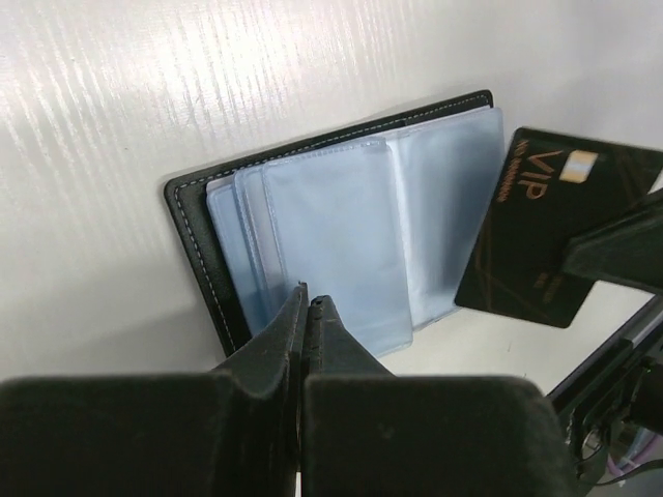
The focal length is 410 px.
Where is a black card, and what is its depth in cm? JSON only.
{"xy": [565, 185], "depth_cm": 15.3}
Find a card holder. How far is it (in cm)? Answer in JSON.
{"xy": [184, 194], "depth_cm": 13.1}
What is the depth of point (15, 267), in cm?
11.3
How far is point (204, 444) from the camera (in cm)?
3.5
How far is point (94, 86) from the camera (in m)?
0.12
